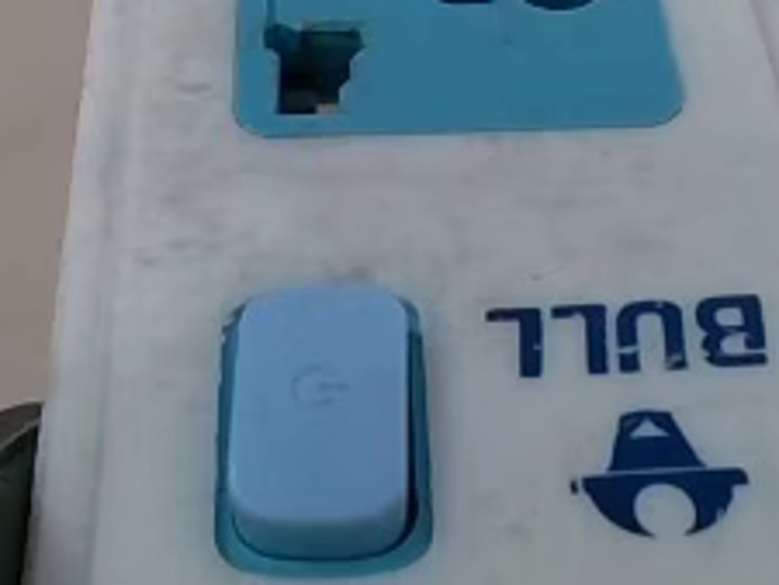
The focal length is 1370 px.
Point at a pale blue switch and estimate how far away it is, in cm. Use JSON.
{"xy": [320, 420], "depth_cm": 8.0}
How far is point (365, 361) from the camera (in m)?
0.082
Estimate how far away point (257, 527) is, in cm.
7.7
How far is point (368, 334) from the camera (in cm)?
8.3
